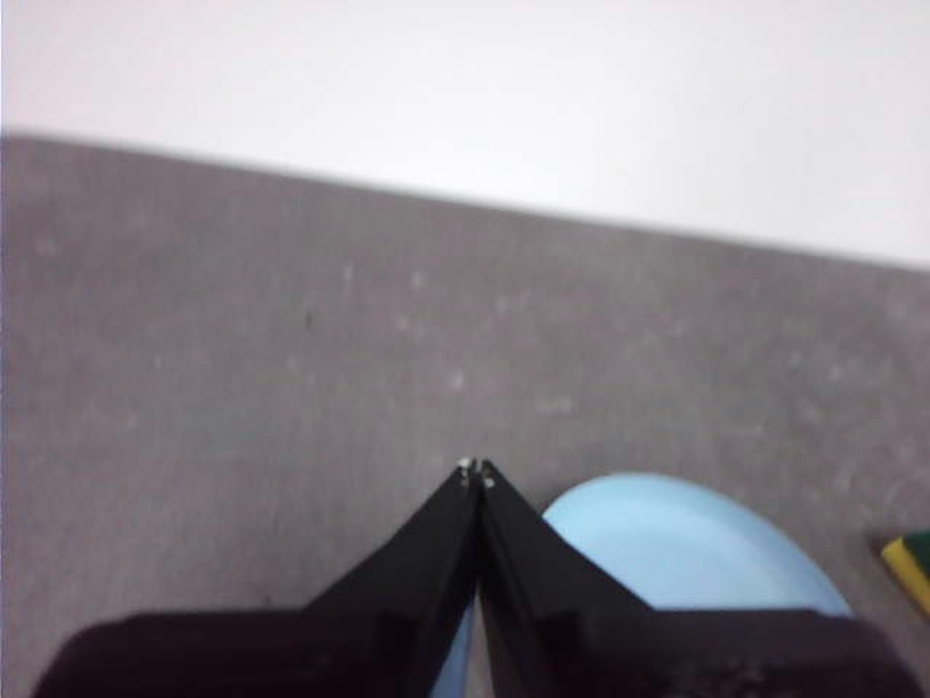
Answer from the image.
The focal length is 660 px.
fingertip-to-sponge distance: 43.6 centimetres
